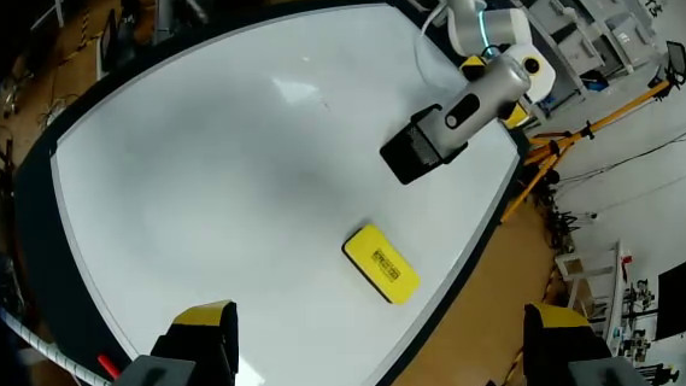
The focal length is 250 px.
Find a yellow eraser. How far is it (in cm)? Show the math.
Location: (368, 249)
Opposite edges: (367, 278), (398, 252)
Apparent span = √((398 − 367)² + (278 − 252)²) = 40 px
Actual span ≈ 5.3 cm
Depth = focal length × actual span ÷ apparent span = 250 × 5.3 ÷ 40 = 33.1 cm
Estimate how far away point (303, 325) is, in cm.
26.7
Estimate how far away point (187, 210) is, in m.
0.240
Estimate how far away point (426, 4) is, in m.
1.628
